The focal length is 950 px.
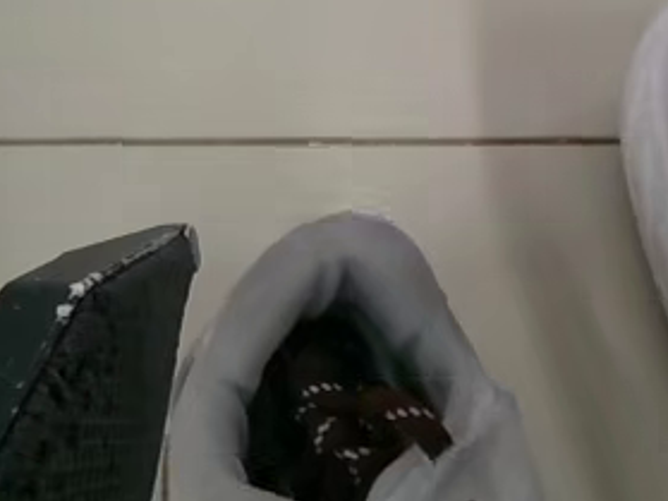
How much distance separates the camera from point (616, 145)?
0.251m

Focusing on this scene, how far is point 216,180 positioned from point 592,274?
99 millimetres

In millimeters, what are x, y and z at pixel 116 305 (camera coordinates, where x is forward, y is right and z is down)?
(83, -18, 4)

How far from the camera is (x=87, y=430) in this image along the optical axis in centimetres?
7.7

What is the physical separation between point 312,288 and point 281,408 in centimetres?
2.1

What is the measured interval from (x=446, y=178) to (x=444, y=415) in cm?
10.5

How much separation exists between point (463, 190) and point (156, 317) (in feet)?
0.537

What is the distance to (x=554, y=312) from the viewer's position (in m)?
0.228

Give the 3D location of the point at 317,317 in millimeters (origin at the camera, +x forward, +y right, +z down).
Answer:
(170, -3, 11)

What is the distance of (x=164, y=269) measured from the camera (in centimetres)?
9.3

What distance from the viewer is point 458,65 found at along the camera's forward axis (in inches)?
10.47

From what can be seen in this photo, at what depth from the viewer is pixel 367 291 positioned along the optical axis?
164mm

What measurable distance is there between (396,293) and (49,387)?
9.6 cm

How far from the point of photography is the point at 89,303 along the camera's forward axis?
7.9 centimetres

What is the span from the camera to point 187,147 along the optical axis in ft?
0.834

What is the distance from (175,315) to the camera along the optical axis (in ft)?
0.321

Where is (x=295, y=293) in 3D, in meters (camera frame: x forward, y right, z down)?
(0.167, -0.006, 0.007)

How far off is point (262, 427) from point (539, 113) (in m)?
0.132
